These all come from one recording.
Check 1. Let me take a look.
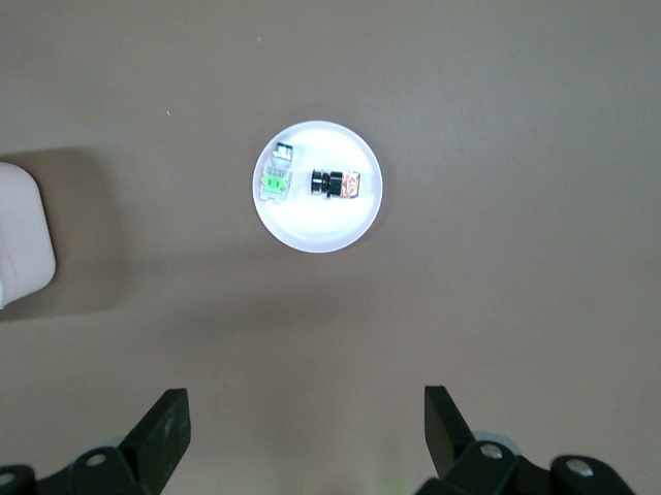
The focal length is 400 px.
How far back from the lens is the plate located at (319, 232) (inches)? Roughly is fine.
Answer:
23 inches
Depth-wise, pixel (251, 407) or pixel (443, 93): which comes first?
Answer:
Pixel (443, 93)
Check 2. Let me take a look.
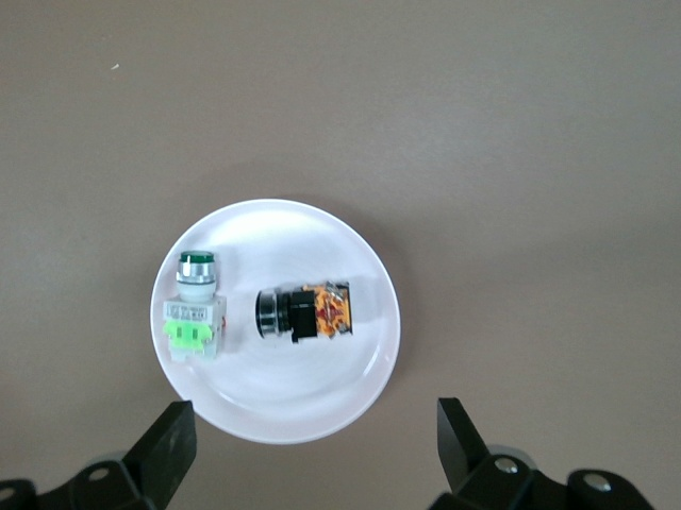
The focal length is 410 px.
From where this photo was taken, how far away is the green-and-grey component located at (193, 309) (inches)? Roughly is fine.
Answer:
11 inches
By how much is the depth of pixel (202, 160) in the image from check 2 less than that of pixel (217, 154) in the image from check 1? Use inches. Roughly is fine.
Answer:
11 inches
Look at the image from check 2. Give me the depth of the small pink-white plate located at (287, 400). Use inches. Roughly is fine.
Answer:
13 inches
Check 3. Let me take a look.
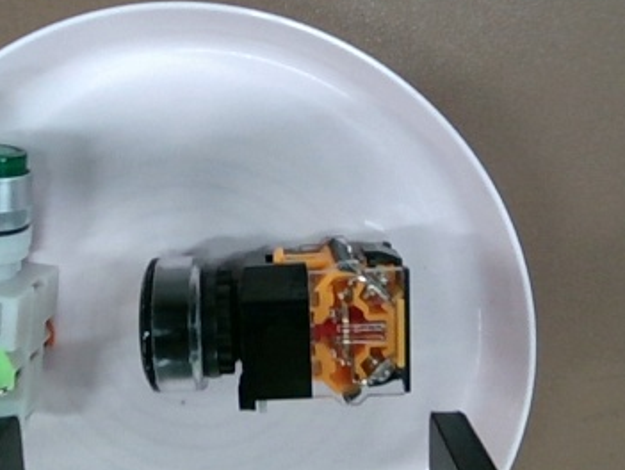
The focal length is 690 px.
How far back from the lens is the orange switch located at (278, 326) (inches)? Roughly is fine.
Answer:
7 inches
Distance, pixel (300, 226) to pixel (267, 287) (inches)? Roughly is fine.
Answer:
1 inch
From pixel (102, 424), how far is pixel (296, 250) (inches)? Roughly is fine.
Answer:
3 inches
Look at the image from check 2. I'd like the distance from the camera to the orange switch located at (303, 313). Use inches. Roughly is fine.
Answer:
11 inches
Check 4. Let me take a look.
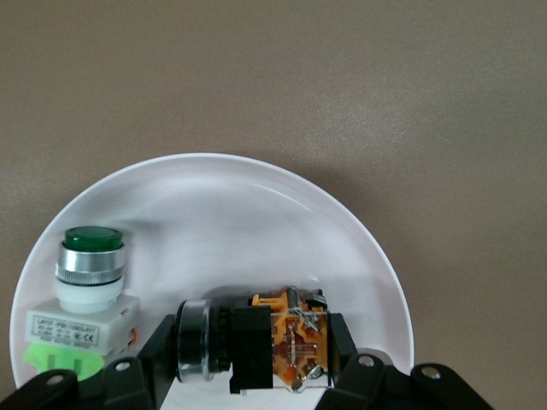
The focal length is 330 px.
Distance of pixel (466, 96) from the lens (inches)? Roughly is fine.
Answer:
6 inches
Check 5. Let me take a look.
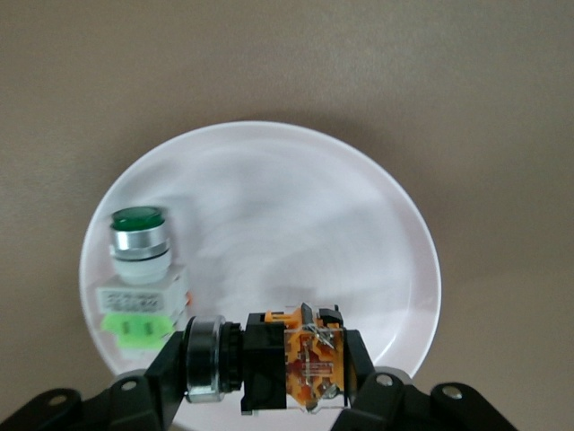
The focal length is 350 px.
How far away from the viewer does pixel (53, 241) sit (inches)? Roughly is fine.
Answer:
8 inches
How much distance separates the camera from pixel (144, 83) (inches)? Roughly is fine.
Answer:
7 inches
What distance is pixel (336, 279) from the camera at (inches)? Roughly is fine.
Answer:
8 inches
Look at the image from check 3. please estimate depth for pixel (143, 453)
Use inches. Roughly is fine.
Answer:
8 inches
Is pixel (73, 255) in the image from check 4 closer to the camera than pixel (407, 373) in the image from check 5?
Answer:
Yes
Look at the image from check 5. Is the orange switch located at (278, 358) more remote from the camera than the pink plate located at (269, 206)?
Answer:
No
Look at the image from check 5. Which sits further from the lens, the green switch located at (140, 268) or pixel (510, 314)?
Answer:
Pixel (510, 314)
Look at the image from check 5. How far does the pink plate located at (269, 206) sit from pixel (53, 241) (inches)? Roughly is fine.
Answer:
5 inches
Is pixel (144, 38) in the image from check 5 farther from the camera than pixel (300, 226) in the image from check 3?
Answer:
No
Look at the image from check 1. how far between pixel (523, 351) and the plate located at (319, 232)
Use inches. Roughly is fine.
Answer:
14 inches
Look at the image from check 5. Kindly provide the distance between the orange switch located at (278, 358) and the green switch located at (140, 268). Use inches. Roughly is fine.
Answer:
3 inches
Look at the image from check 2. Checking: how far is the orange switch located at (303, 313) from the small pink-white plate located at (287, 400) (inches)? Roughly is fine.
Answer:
3 inches
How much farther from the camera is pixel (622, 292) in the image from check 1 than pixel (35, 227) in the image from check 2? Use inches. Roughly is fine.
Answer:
10 inches
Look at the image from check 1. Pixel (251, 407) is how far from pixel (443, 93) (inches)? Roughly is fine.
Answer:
22 inches
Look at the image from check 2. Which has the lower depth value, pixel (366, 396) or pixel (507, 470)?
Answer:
Pixel (507, 470)
